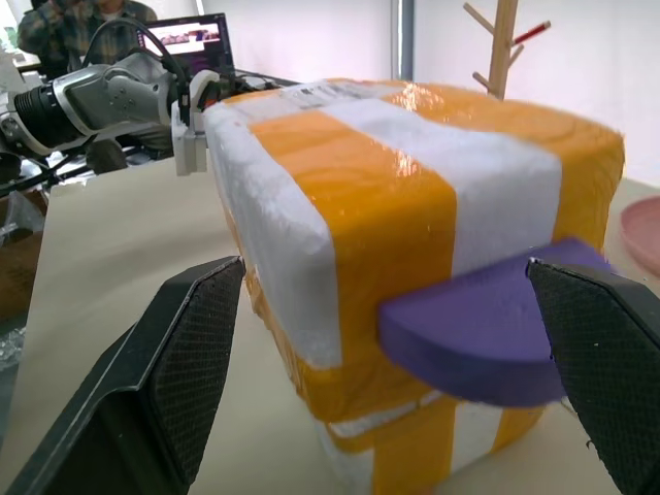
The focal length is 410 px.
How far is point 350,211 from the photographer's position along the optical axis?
11.6 centimetres

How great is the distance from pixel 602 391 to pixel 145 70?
1.419 feet

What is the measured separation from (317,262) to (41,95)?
15.92 inches

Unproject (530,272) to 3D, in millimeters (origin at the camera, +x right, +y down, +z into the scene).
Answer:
(51, 6, 101)

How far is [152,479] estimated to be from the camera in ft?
0.202

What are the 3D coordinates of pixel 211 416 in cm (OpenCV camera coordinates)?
(-2.2, 3.3, 7.8)

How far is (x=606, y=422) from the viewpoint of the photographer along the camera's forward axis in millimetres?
71

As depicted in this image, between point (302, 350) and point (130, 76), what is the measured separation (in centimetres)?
35.4

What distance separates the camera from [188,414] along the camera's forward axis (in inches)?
2.70

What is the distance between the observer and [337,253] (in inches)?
4.43

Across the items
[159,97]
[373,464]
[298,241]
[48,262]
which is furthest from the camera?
[48,262]

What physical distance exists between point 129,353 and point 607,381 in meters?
0.081

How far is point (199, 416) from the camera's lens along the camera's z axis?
73mm

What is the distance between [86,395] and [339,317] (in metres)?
0.079

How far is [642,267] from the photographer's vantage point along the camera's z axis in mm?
409

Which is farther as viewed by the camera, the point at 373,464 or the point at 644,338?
the point at 373,464

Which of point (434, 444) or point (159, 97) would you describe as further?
point (159, 97)

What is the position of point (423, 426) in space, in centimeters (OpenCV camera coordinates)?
(4.8, 8.7, 19.8)

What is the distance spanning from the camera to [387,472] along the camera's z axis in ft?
0.682

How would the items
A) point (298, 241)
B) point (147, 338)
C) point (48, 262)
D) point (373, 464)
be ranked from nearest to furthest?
point (147, 338)
point (298, 241)
point (373, 464)
point (48, 262)

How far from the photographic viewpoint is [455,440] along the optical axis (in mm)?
221

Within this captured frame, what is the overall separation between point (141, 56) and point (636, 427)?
45.5 cm
